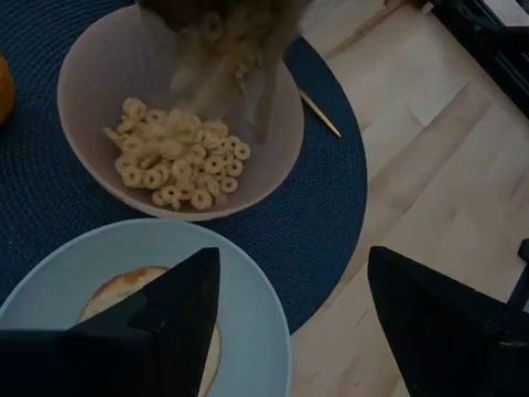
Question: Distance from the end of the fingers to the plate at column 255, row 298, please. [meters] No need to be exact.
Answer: approx 0.18 meters

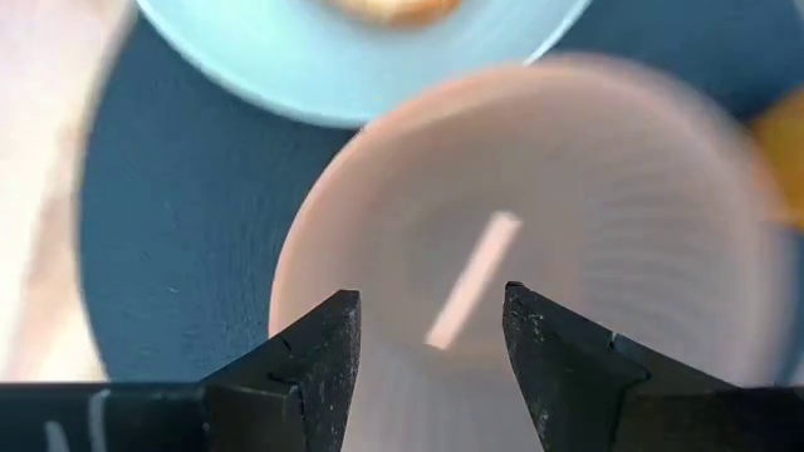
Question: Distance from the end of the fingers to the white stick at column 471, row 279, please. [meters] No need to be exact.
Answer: approx 0.09 meters

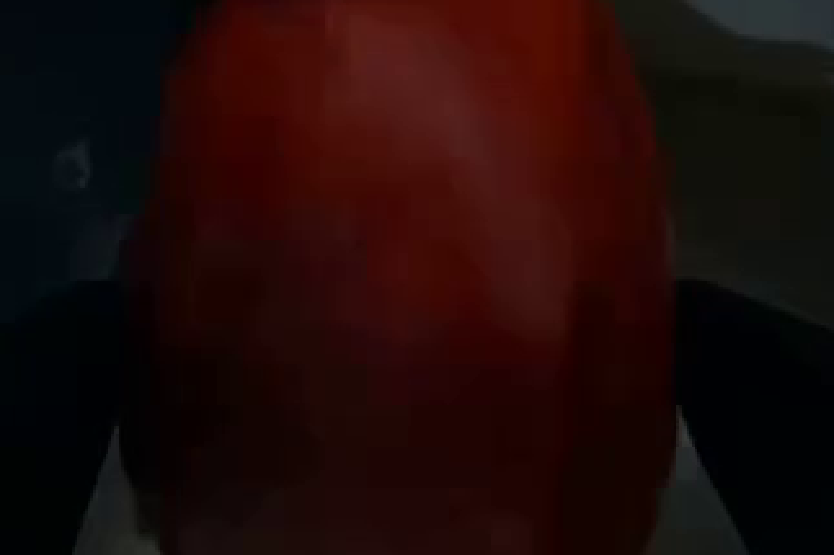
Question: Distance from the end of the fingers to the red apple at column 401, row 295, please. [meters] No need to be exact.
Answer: approx 0.02 meters

